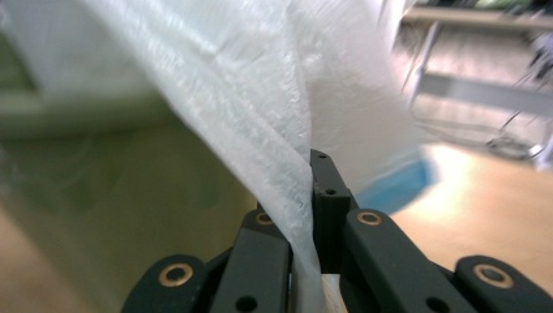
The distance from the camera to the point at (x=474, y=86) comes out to 1.59 meters.
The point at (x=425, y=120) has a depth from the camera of 2.01 meters.
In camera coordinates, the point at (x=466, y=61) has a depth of 3.30 meters.
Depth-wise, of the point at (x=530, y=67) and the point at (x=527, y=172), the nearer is the point at (x=527, y=172).
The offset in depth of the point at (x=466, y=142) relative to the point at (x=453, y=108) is -0.44 meters.
